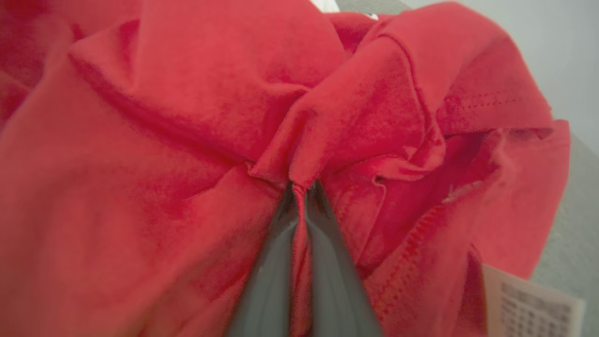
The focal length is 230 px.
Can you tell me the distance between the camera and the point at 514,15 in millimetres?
236

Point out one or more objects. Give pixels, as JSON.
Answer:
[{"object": "stitched hem", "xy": [411, 234]}, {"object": "printed paper tag", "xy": [528, 299]}]
